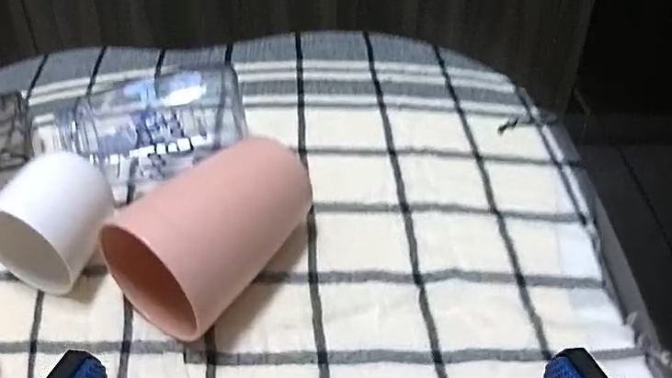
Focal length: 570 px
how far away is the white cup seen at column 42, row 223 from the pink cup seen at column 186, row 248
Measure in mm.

Around 87mm.

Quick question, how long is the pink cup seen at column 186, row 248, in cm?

Around 12.1cm.

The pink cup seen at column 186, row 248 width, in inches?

Around 2.5in.

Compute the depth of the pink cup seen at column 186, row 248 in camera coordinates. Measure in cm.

Around 25.0cm.

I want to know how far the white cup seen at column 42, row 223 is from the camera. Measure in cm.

Around 26.9cm.

